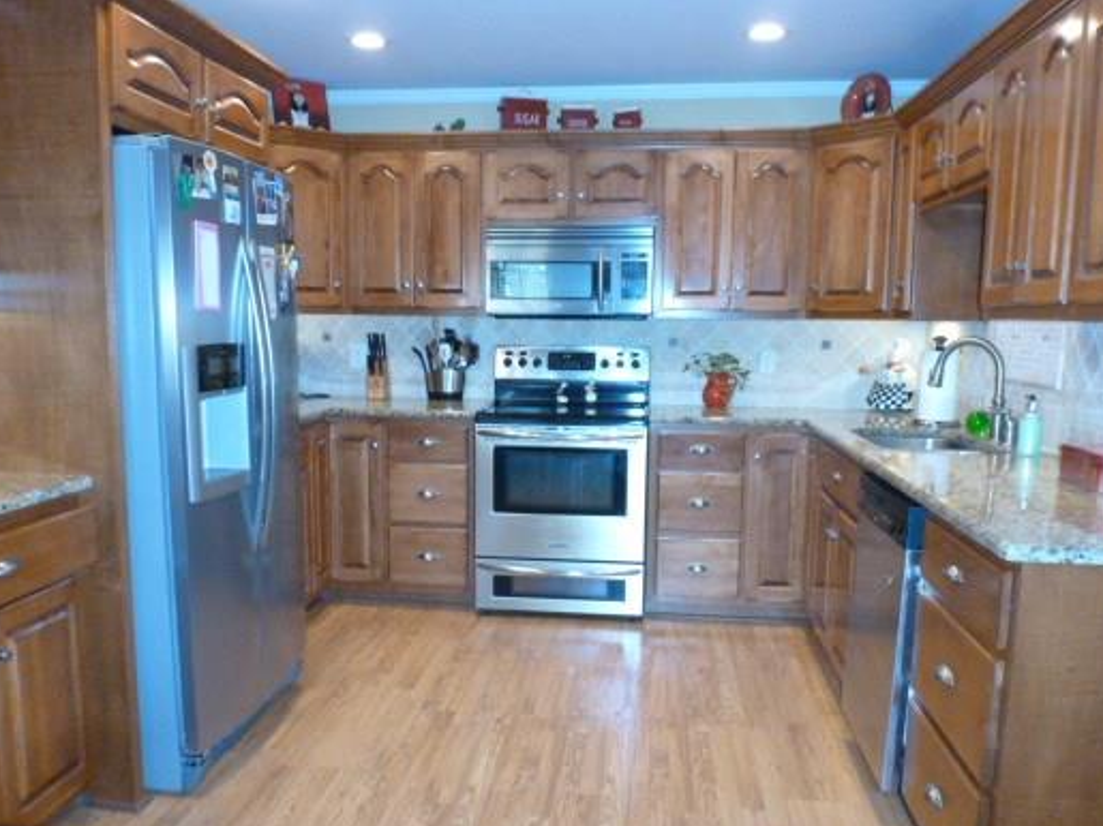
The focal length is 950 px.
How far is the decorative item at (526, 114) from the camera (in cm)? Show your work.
Edges: (498, 113), (549, 113)
Physical span ≈ 23.9 cm
Apparent span = 549 − 498 = 51 px
Distance from the camera = focal length × physical span ÷ apparent span = 950 × 23.9 ÷ 51 = 445.2 cm
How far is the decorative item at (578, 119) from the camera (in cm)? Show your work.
Edges: (557, 119), (599, 119)
Physical span ≈ 18.8 cm
Apparent span = 599 − 557 = 42 px
Distance from the camera = focal length × physical span ÷ apparent span = 950 × 18.8 ÷ 42 = 425.2 cm
